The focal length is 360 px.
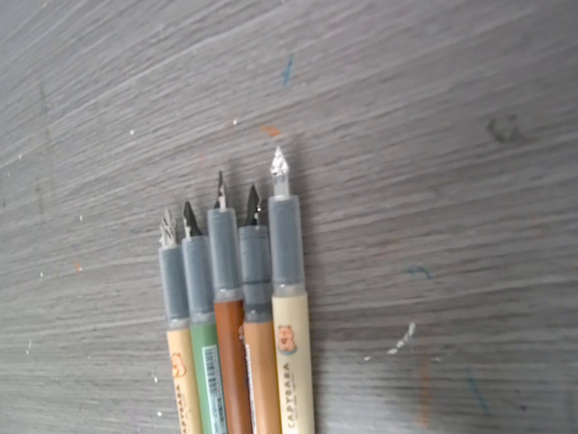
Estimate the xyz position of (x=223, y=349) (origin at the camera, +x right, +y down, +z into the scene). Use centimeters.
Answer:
(-2.3, 4.4, 12.1)

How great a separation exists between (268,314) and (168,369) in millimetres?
63

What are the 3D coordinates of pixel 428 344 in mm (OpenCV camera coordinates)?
(40, 35, 104)

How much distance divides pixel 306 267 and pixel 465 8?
3.21 inches

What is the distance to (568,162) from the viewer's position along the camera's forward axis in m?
0.095

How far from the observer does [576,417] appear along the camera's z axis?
9.0 cm

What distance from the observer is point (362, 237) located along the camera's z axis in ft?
0.373

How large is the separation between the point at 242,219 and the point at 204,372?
5.4 cm

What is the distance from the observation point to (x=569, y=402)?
91mm

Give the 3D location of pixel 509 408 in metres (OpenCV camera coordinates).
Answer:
(0.059, 0.049, 0.095)

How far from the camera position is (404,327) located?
107mm

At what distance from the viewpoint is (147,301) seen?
15.3cm

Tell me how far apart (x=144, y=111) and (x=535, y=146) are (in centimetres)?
14.1

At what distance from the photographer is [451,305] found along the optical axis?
4.03 inches

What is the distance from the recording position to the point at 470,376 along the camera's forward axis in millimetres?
99

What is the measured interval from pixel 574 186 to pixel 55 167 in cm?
21.1

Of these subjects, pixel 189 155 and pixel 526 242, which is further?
pixel 189 155

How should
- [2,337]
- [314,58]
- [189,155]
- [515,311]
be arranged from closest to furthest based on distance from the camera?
[515,311], [314,58], [189,155], [2,337]

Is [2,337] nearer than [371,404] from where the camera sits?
No

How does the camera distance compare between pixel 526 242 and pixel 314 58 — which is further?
pixel 314 58

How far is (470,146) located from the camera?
0.104 metres

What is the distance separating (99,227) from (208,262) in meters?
0.073

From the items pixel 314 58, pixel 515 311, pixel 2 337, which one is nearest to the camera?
pixel 515 311
